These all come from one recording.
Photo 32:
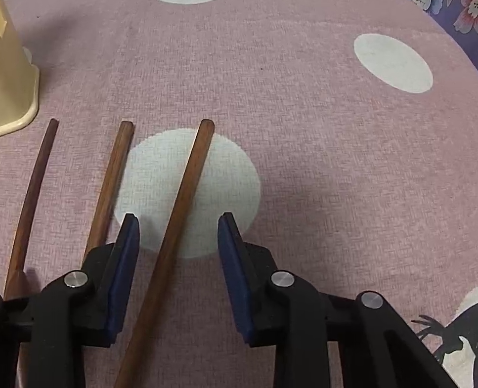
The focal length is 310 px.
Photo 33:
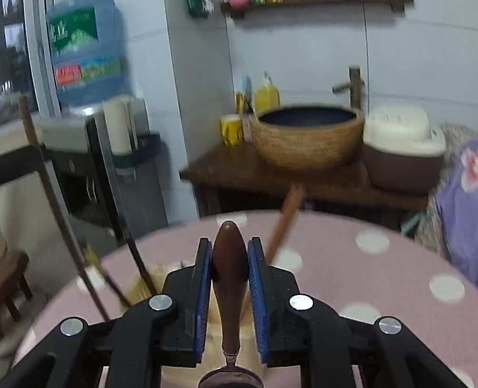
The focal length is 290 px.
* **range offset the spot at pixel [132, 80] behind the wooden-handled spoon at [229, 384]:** 89.5 cm
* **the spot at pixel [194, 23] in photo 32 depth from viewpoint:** 20.4 cm
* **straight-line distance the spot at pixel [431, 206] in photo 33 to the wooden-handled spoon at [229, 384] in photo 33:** 76.6 cm
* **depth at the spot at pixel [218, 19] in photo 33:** 108.2 cm
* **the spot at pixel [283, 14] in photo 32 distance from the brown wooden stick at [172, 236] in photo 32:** 19.7 cm
